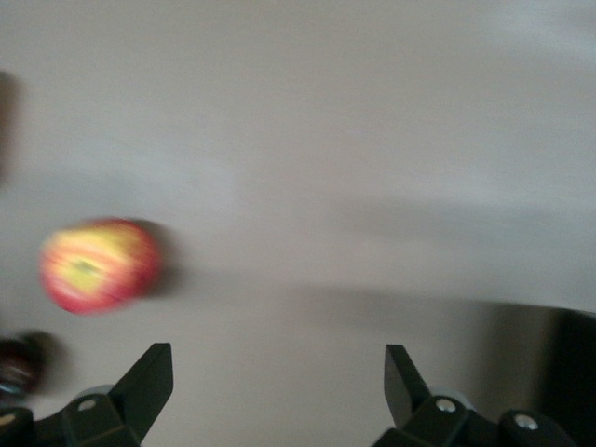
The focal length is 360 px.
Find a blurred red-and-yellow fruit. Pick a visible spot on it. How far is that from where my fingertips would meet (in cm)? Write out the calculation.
Where the fingertips would meet: at (278, 364), depth ≈ 16.4 cm
Blurred red-and-yellow fruit: at (98, 266), depth ≈ 25.2 cm
Forward = object depth − fingertip depth = 25.2 − 16.4 = 8.8 cm
Right of the fingertips ≈ -13.2 cm
Down from the fingertips ≈ -3.5 cm
Straight-line distance = √(forward² + right² + down²) = √(8.8² + (-13.2)² + (-3.5)²) = 16.2 cm
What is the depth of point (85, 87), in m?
0.303
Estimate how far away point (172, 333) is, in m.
0.319
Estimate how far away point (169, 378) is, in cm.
15.1
